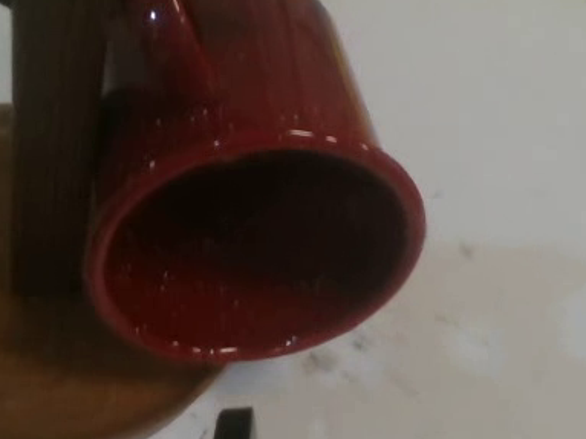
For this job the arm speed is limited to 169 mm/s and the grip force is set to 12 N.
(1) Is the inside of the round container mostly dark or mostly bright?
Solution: Mostly dark
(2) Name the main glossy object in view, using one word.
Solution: Mug
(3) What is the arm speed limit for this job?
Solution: The arm speed limit is 169 mm/s.
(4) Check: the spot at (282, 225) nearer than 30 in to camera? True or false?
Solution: True
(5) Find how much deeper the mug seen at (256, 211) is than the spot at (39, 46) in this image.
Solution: The difference in camera distance, the mug seen at (256, 211) minus the spot at (39, 46), is 3.8 in.
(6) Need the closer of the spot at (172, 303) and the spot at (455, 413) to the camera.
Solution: Measured from the camera, the closer of the spot at (172, 303) and the spot at (455, 413) is the spot at (172, 303).
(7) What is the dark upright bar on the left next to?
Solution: The red mug
